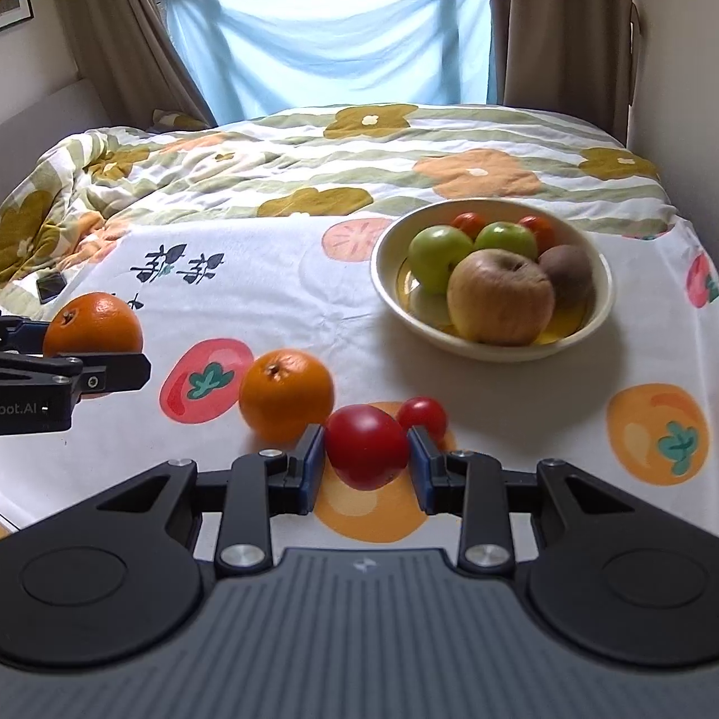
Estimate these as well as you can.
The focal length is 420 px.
> To pick up the tomato @ 365,442, how wide is it across, in m? Reply in plain English.
Roughly 0.027 m.
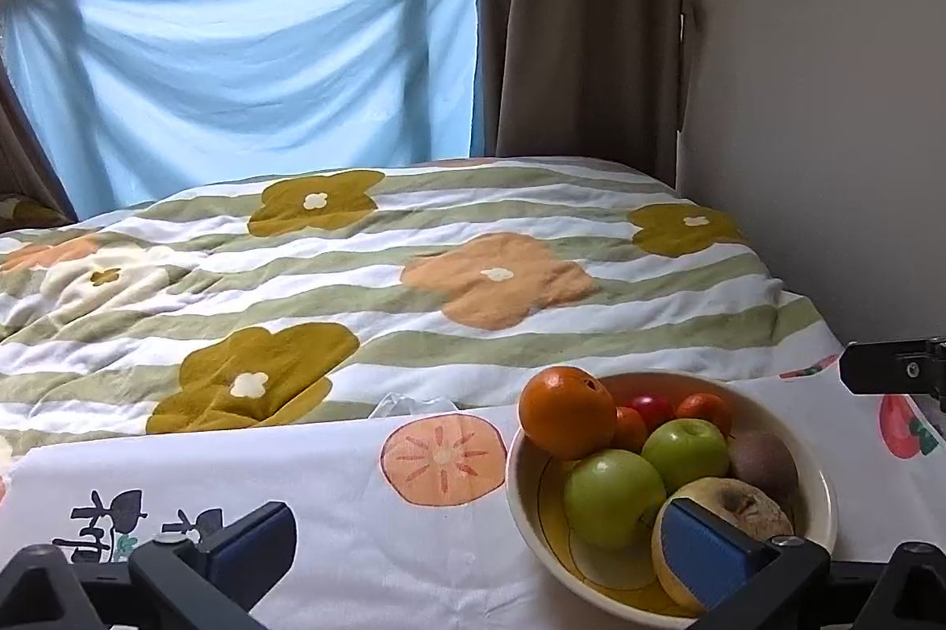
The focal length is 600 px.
> To pick up the orange @ 566,408, how wide is it across, in m? Reply in plain English.
Roughly 0.056 m.
